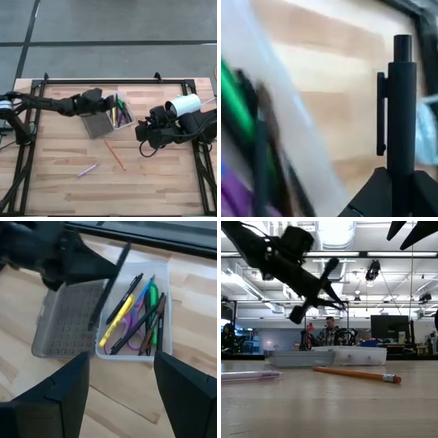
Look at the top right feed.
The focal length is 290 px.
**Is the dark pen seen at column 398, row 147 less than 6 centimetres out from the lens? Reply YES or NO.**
NO

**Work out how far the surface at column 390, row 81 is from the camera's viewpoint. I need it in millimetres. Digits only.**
98

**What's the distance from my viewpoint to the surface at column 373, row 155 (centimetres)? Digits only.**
35.2

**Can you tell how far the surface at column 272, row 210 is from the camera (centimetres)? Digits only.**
22.0

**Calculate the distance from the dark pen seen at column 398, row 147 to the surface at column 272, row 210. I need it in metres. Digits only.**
0.153

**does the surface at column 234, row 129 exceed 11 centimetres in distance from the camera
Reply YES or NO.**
YES

